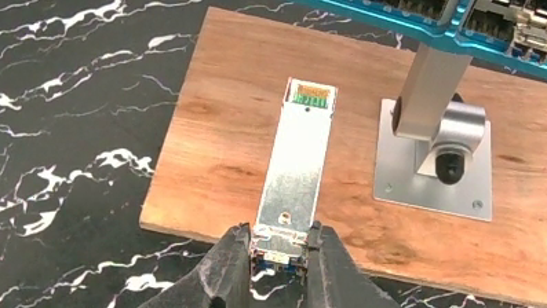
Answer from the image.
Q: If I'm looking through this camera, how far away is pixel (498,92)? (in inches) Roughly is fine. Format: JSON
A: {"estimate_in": 21}
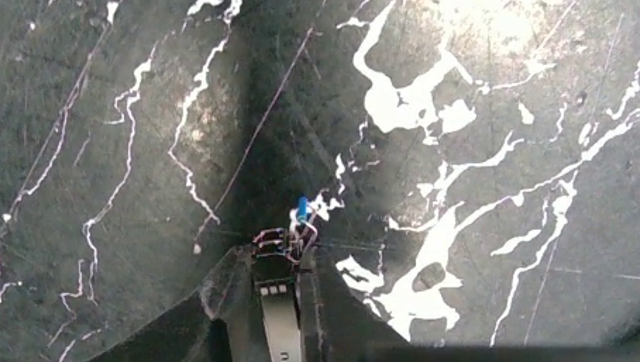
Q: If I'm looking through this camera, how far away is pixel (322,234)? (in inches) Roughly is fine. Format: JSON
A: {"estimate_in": 6}
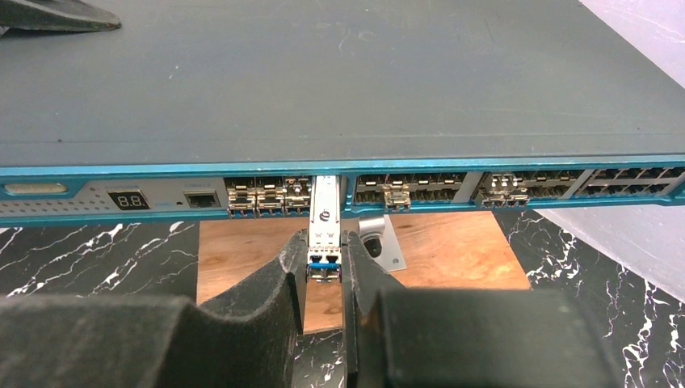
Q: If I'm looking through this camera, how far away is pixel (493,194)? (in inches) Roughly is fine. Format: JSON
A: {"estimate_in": 7}
